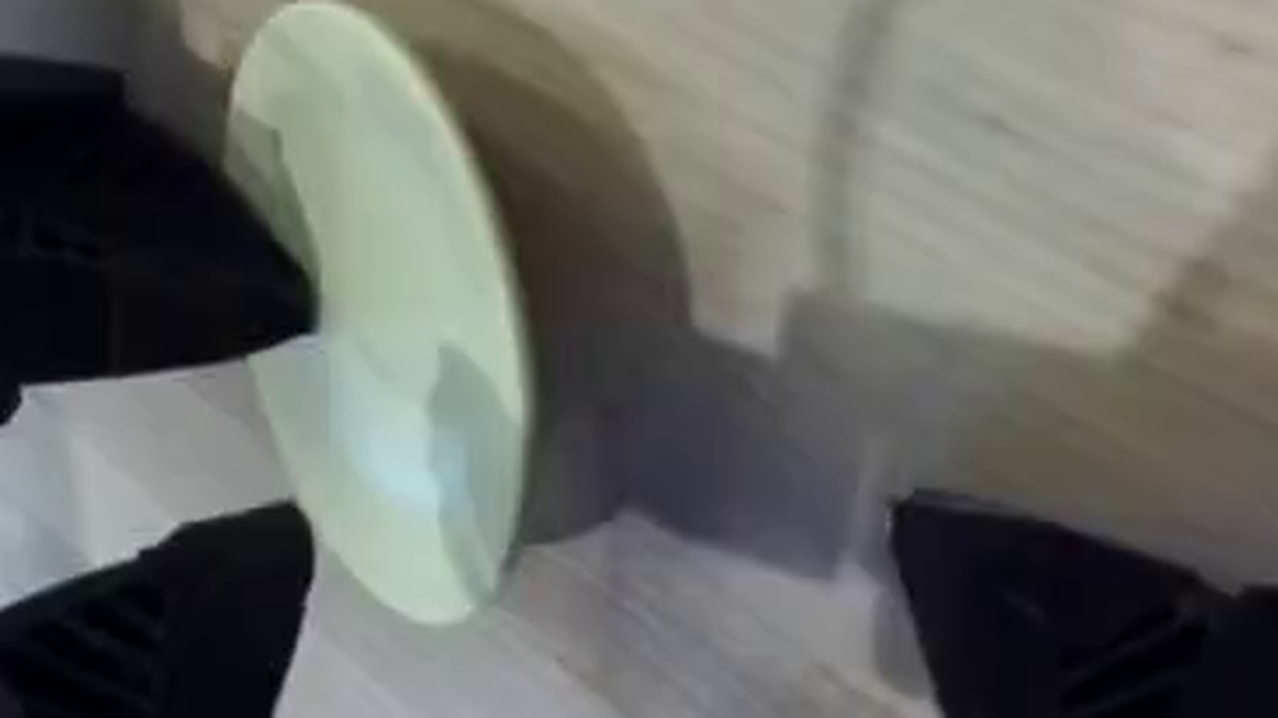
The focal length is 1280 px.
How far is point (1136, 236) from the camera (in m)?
0.17
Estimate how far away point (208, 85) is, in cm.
26.9
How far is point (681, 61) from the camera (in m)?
0.20
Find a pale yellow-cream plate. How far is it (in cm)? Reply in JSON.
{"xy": [390, 302], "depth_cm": 23.6}
